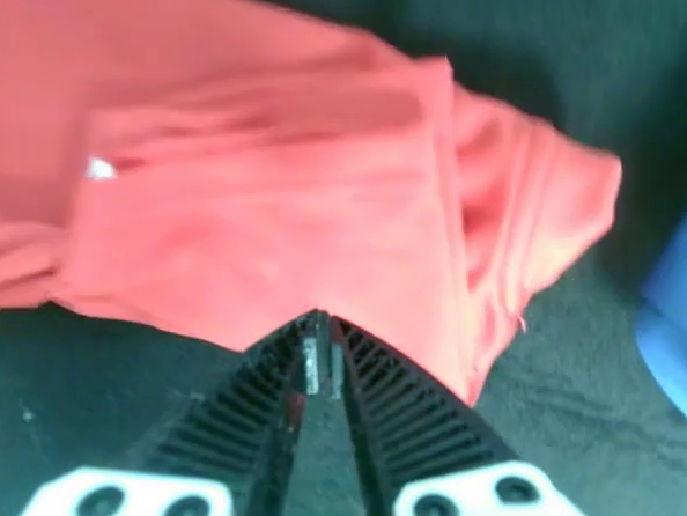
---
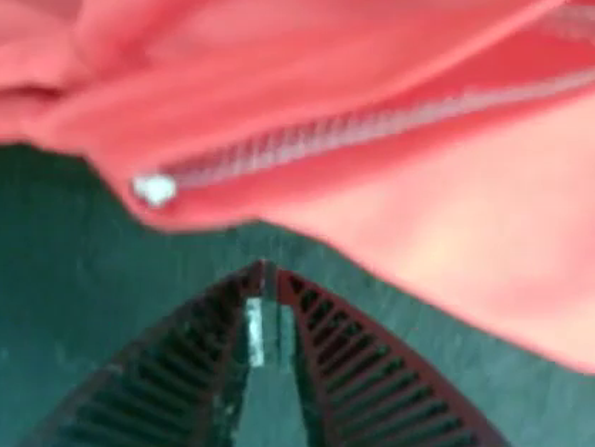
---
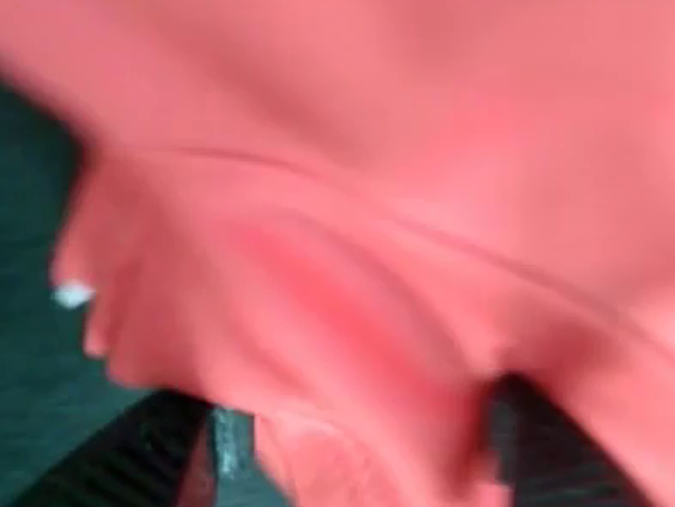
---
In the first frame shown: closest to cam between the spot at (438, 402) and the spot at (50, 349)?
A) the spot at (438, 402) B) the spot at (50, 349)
A
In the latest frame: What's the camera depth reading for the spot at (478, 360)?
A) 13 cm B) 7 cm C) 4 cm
A
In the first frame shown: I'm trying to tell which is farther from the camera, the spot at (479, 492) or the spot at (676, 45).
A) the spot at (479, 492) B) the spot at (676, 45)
B
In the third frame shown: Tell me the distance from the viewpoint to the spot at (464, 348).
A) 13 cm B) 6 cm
A
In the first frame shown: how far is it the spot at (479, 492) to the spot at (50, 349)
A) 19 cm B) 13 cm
A
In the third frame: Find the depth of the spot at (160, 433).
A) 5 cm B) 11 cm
B
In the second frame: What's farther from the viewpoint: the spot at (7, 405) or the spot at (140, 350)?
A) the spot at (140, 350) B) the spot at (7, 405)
B
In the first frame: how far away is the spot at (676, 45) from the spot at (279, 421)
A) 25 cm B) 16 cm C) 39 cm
B
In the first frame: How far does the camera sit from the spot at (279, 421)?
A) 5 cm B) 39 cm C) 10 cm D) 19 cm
C
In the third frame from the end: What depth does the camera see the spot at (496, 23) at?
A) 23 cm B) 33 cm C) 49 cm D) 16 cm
D
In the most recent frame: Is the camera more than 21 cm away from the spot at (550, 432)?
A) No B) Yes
A
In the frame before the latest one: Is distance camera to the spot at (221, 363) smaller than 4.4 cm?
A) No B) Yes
A
